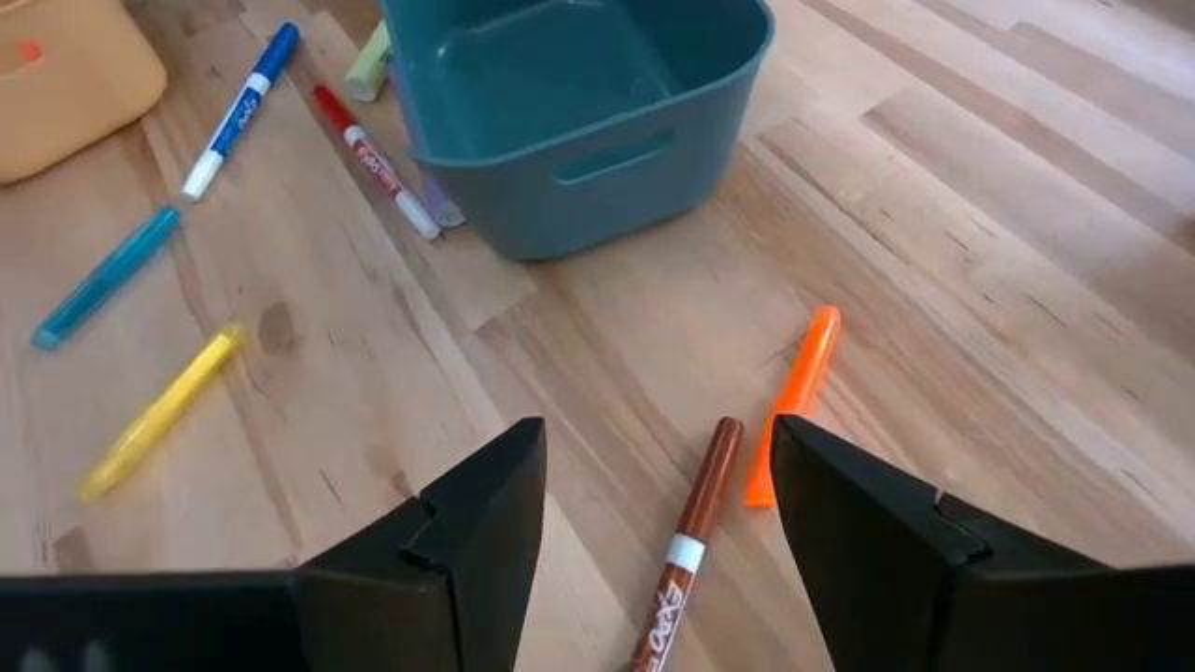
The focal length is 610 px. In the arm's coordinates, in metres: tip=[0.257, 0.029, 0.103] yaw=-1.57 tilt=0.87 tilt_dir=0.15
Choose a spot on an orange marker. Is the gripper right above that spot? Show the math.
Orange marker: pixel (803, 385)
Spot straight below the gripper: (697, 544)
Offset right in the picture ≈ 0.043 m
Offset up in the picture ≈ 0.059 m
Picture right, in the arm's axes = (cos(yaw), sin(yaw)) = (cos(-1.57), sin(-1.57)) = (0.001, -1.000)
Picture up, in the arm's axes = (-sin(yaw), cos(yaw)) = (1.000, 0.001)
Move = offset right * picture right + offset up * picture up = 0.043 * (0.001, -1.000) + 0.059 * (1.000, 0.001) = (0.059, -0.043) m
Goal = tip + move = (0.257, 0.029) + (0.059, -0.043) = (0.316, -0.014) m
Distance to move = sqrt(0.059^2 + (-0.043)^2) = 0.073 m
Lined up (within 0.02 m)? 0.073 >= 0.02, so no
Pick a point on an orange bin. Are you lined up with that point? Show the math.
Orange bin: pixel (81, 66)
Spot straight below the gripper: (697, 544)
Offset right in the picture ≈ -0.311 m
Offset up in the picture ≈ 0.244 m
Picture right, in the arm's axes = (cos(yaw), sin(yaw)) = (cos(-1.57), sin(-1.57)) = (0.001, -1.000)
Picture up, in the arm's axes = (-sin(yaw), cos(yaw)) = (1.000, 0.001)
Move = offset right * picture right + offset up * picture up = -0.311 * (0.001, -1.000) + 0.244 * (1.000, 0.001) = (0.244, 0.311) m
Goal = tip + move = (0.257, 0.029) + (0.244, 0.311) = (0.501, 0.340) m
Distance to move = sqrt(0.244^2 + 0.311^2) = 0.395 m
Lined up (within 0.02 m)? 0.395 >= 0.02, so no
